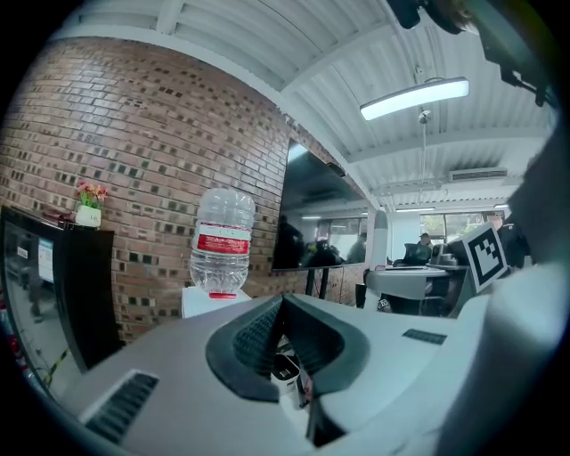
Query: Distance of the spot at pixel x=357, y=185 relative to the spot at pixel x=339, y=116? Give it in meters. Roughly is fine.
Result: Estimated: 1.49 meters.
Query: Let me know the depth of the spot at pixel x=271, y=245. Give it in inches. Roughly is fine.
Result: Depth: 43 inches.
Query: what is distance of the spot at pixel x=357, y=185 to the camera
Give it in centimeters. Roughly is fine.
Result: Estimated at 263 centimeters.
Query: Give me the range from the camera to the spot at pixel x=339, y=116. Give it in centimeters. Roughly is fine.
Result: It's roughly 160 centimeters from the lens.
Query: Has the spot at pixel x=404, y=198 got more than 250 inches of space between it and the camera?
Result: nope
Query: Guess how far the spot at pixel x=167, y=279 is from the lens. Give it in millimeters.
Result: The spot at pixel x=167, y=279 sits about 575 millimeters away.
